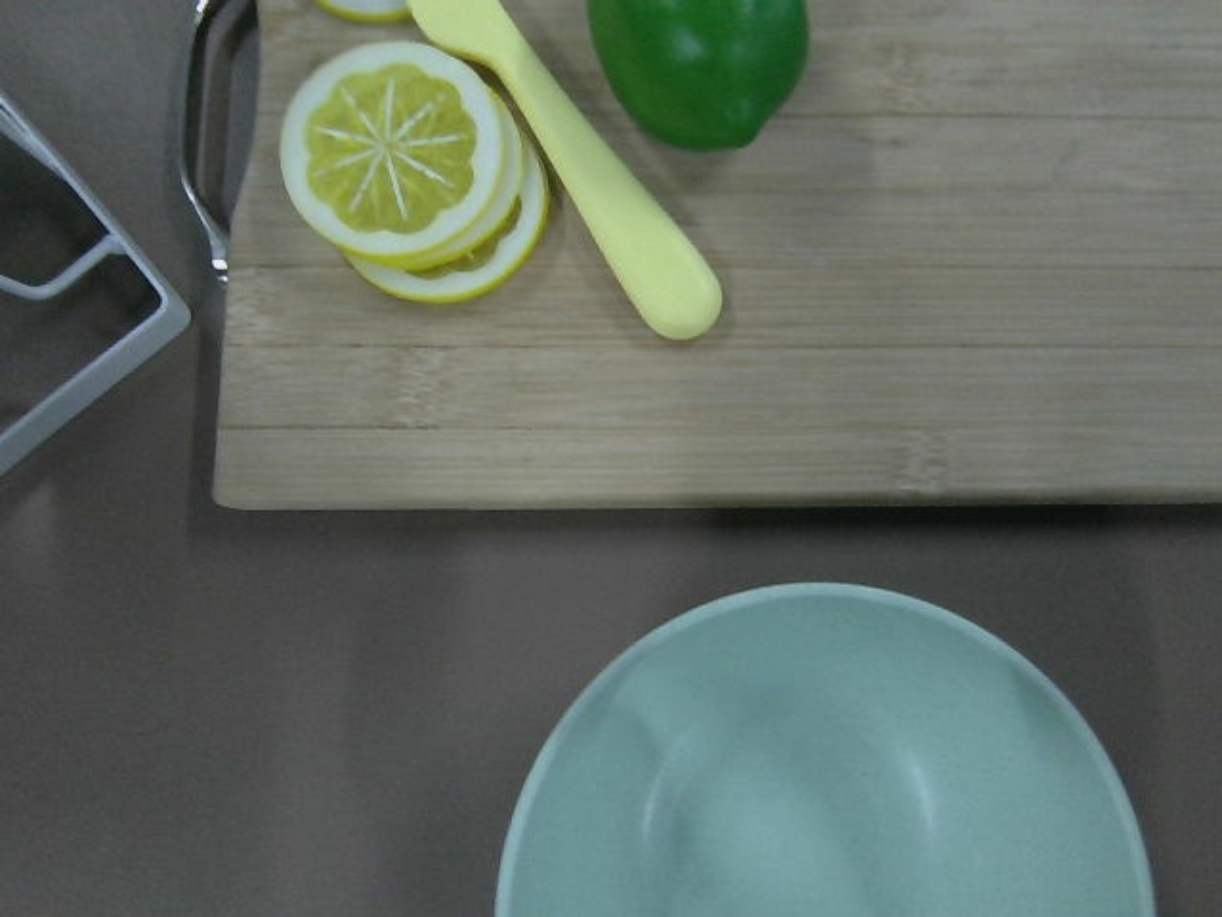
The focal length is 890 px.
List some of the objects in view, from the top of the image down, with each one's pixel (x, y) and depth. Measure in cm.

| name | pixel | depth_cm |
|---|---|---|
| lemon slice | [392, 151] | 23.0 |
| lemon slice | [510, 186] | 23.3 |
| wooden cutting board | [974, 255] | 24.6 |
| lemon slice | [485, 268] | 23.5 |
| light green bowl | [812, 749] | 23.7 |

